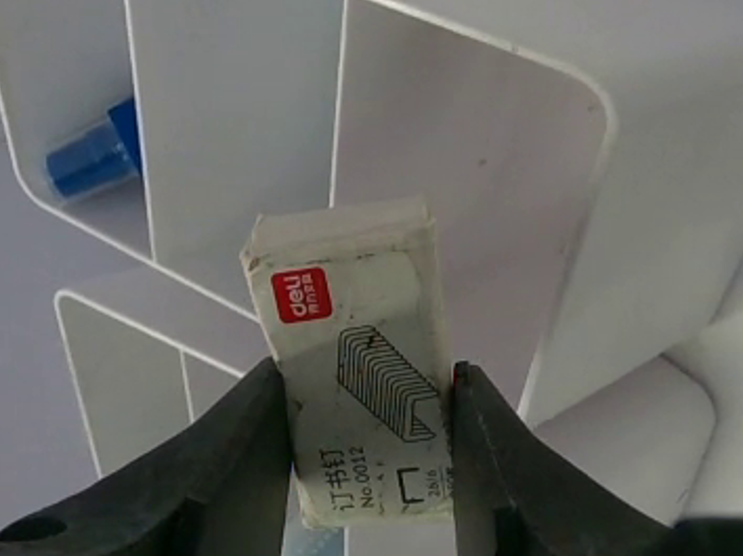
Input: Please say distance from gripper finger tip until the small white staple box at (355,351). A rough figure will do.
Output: 2 cm
